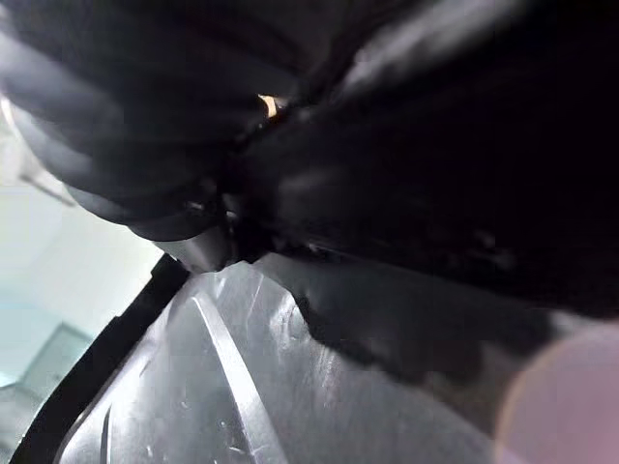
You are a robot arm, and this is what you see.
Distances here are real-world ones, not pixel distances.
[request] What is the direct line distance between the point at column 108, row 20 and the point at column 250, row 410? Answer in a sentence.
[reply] The vector from the point at column 108, row 20 to the point at column 250, row 410 has a length of 10.6 cm.
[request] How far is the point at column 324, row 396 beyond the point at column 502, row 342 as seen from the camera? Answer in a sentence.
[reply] With the point at column 502, row 342 set to zero depth, the point at column 324, row 396 sits at 2.2 cm.
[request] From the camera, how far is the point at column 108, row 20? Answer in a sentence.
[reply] The range from the camera to the point at column 108, row 20 is 3.7 cm.
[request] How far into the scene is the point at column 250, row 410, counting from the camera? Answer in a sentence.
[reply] Measured from the camera, the point at column 250, row 410 is 9.9 cm away.
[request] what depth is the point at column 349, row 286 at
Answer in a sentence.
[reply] The z-distance from the camera to the point at column 349, row 286 is 9.4 cm.
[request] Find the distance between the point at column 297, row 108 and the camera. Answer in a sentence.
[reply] Relative to the camera, the point at column 297, row 108 sits at a depth of 6.1 cm.
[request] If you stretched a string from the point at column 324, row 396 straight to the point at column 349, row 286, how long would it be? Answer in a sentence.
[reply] The point at column 349, row 286 lies at a distance from the point at column 324, row 396 of about 3.3 cm.
